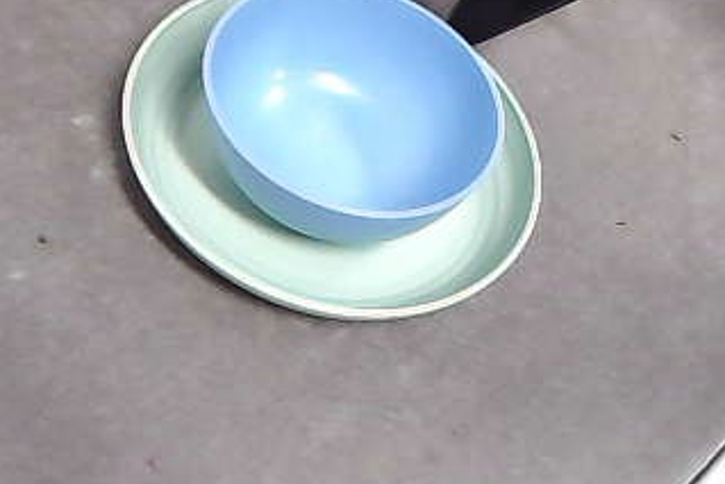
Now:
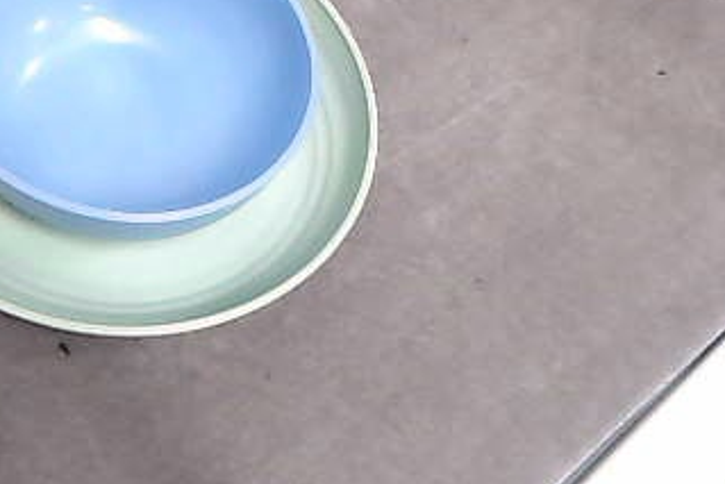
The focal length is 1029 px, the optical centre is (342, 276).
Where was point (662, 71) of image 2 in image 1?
[621, 222]
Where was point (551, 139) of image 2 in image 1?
[518, 291]
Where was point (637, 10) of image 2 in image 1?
[594, 164]
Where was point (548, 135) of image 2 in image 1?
[516, 287]
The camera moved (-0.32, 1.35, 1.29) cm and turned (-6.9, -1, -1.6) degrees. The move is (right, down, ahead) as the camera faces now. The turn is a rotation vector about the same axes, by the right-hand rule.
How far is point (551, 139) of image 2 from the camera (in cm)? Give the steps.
Same point in image 1: (518, 291)
Lens distortion: small
Corrected for the turn = (518, 291) rotated by (6.9, 1, 1.6) degrees = (539, 172)
Shift in y = 172 - 139 = 33 px
Pixels from centre = 172 - 276 = -104 px
Depth = (focal length * move down - pixels from centre * move ahead) / shift = (1029 * 1.35 - (-104) * 1.29) / 33 = (1389.15 - (-134.16)) / 33 = 1523.31 / 33 = 46.2 cm
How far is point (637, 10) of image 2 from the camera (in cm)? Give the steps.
Same point in image 1: (594, 164)
Lens distortion: small
Corrected for the turn = (594, 164) rotated by (6.9, 1, 1.6) degrees = (623, 43)
Shift in y = 43 - 10 = 33 px
Pixels from centre = 43 - 276 = -233 px
Depth = (focal length * move down - pixels from centre * move ahead) / shift = (1029 * 1.35 - (-233) * 1.29) / 33 = (1389.15 - (-300.57)) / 33 = 1689.72 / 33 = 51.2 cm
